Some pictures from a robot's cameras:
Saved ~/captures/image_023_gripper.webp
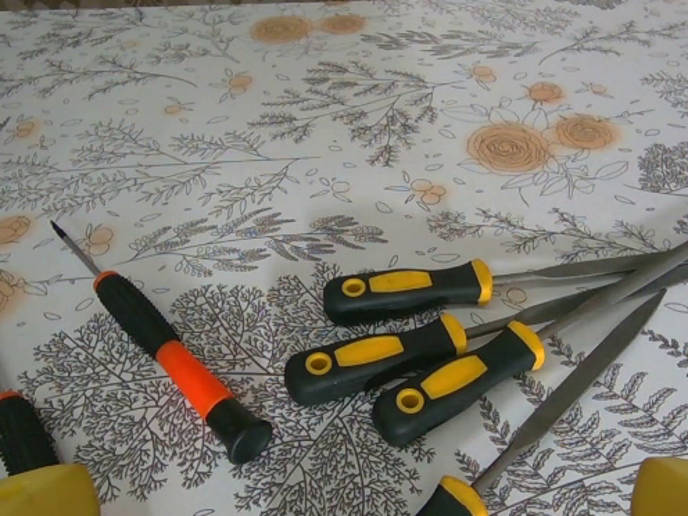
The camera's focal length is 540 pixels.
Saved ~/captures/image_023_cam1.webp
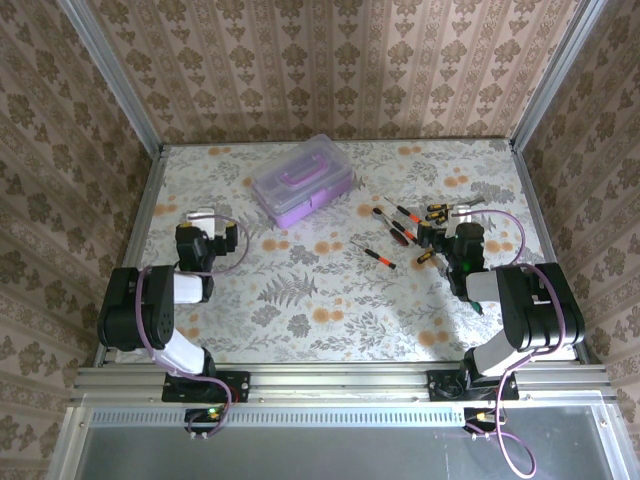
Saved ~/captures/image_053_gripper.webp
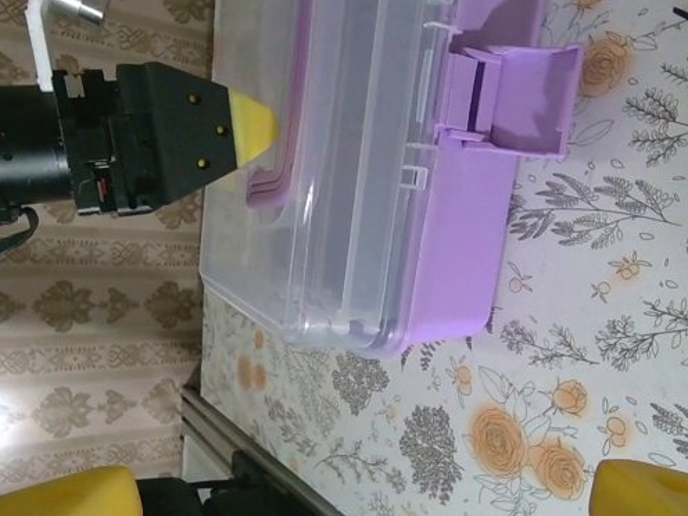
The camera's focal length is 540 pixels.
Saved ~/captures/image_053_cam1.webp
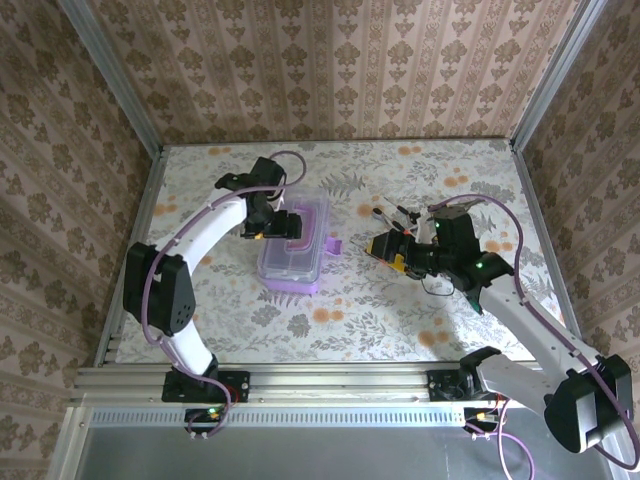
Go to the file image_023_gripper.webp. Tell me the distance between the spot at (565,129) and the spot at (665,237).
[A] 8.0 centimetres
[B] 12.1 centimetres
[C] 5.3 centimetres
[A]
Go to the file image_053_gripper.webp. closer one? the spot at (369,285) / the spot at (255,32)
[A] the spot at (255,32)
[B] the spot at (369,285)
[B]
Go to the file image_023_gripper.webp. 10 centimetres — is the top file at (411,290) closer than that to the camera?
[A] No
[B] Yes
[A]
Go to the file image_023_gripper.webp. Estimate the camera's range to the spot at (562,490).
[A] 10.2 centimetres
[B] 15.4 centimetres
[B]
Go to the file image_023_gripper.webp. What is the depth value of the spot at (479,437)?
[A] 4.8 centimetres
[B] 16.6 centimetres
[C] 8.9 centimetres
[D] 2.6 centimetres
[B]
